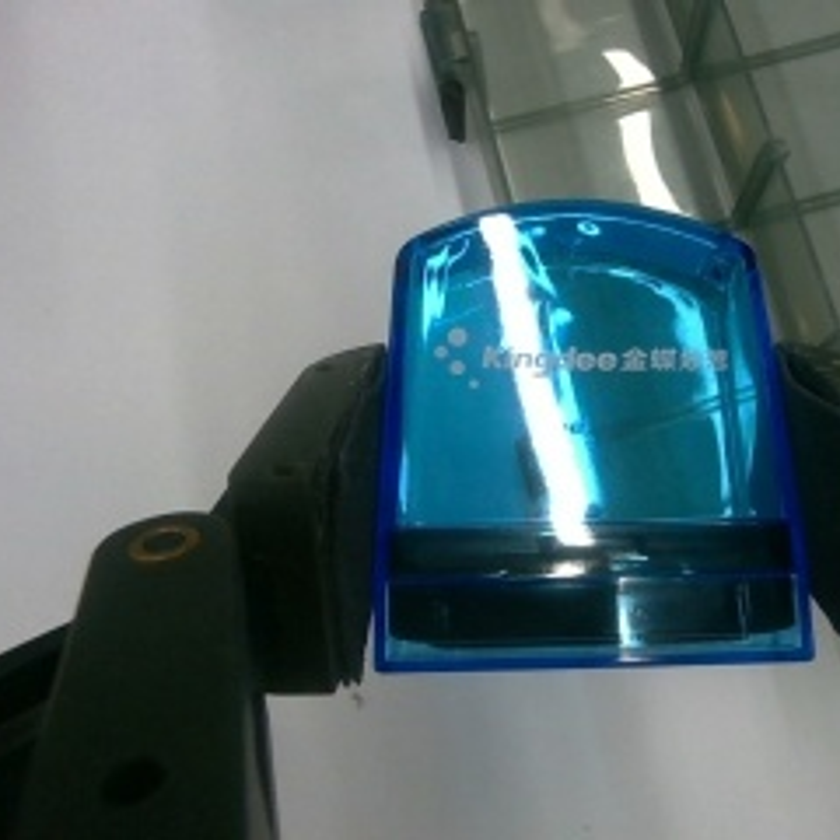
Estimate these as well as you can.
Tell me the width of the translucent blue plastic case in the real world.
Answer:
Approx. 48 mm
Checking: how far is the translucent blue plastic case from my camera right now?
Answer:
Approx. 86 mm
